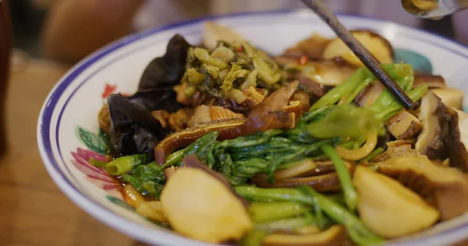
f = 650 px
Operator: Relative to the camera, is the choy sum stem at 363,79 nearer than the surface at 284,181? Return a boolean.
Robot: false
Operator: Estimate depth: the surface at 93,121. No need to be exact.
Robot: It's roughly 35 cm from the lens.
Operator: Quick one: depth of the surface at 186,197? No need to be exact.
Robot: Its depth is about 26 cm.
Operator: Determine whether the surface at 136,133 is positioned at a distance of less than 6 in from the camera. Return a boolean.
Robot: false
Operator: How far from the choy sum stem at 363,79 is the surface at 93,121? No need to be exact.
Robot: ~15 cm
